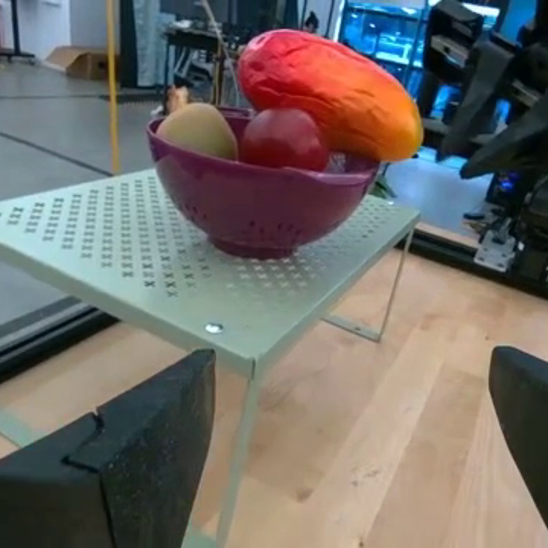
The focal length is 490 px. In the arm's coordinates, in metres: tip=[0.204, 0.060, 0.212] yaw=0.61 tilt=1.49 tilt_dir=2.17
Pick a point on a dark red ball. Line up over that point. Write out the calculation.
Dark red ball: pixel (282, 137)
Going straight down, the gripper lands: below the picture
Error right in the picture ≈ -0.028 m
Error up in the picture ≈ 0.173 m
Picture right, in the arm's axes = (cos(yaw), sin(yaw)) = (cos(0.61), sin(0.61)) = (0.820, 0.573)
Picture up, in the arm's axes = (-sin(yaw), cos(yaw)) = (-0.573, 0.820)
Move = error right × picture right + error up × picture up = -0.028 × (0.820, 0.573) + 0.173 × (-0.573, 0.820) = (-0.122, 0.126) m
New position = tip + move = (0.204, 0.060) + (-0.122, 0.126) = (0.082, 0.186) m
Length of the move = √((-0.122)² + 0.126²) = 0.175 m
Lined up before moving (within 0.02 m)? 0.175 ≥ 0.02, so no
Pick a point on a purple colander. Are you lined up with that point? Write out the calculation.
Purple colander: pixel (270, 206)
Going straight down, the gripper lands: below the picture
Error right in the picture ≈ -0.027 m
Error up in the picture ≈ 0.163 m
Picture right, in the arm's axes = (cos(yaw), sin(yaw)) = (cos(0.61), sin(0.61)) = (0.820, 0.573)
Picture up, in the arm's axes = (-sin(yaw), cos(yaw)) = (-0.573, 0.820)
Move = error right × picture right + error up × picture up = -0.027 × (0.820, 0.573) + 0.163 × (-0.573, 0.820) = (-0.116, 0.118) m
New position = tip + move = (0.204, 0.060) + (-0.116, 0.118) = (0.088, 0.178) m
Length of the move = √((-0.116)² + 0.118²) = 0.165 m
Lined up (within 0.02 m)? 0.165 ≥ 0.02, so no
